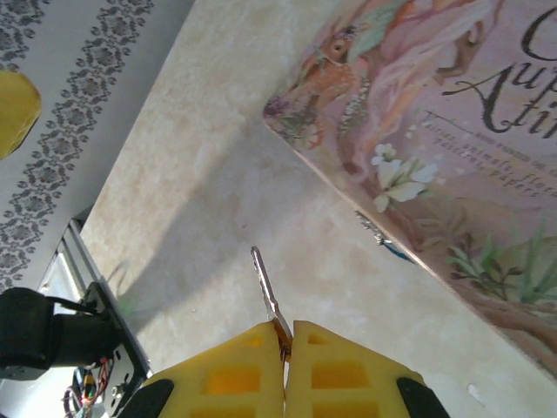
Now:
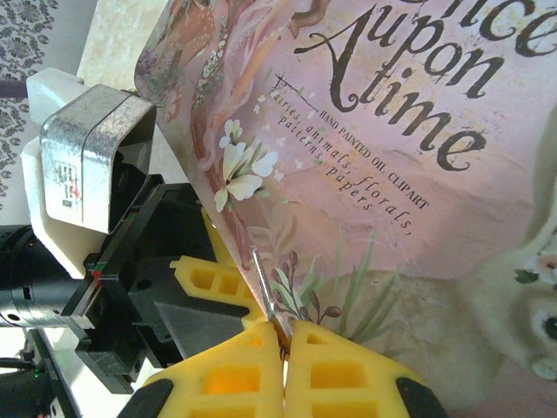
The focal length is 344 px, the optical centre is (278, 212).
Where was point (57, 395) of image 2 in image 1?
[122, 342]
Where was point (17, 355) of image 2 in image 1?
[80, 302]
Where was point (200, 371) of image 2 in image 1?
on the gripper
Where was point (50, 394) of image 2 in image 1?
[114, 339]
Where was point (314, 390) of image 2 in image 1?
on the gripper
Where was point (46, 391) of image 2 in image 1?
[111, 336]
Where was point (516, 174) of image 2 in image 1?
out of view
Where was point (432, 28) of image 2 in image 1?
out of view
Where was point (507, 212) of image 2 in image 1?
out of view
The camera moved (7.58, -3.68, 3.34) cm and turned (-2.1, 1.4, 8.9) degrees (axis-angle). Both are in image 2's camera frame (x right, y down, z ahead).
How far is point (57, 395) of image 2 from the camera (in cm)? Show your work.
Same point in image 1: (122, 342)
Lens distortion: small
With the camera's turn undone = (122, 342) rotated by (2.1, -1.4, -8.9) degrees = (135, 352)
Parallax in x = 135 - 57 = 78 px
Pixels from centre = 135 - 278 = -143 px
Depth = (focal length * move right - pixels from centre * move ahead) / parallax = (344 * 7.58 - (-143) * 3.34) / 78 = (2607.52 - (-477.62)) / 78 = 3085.14 / 78 = 39.6 cm
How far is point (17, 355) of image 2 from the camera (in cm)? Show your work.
Same point in image 1: (80, 302)
Lens distortion: small
With the camera's turn undone = (80, 302) rotated by (2.1, -1.4, -8.9) degrees = (86, 320)
Parallax in x = 86 - 17 = 69 px
Pixels from centre = 86 - 278 = -192 px
Depth = (focal length * move right - pixels from centre * move ahead) / parallax = (344 * 7.58 - (-192) * 3.34) / 69 = (2607.52 - (-641.28)) / 69 = 3248.8 / 69 = 47.1 cm
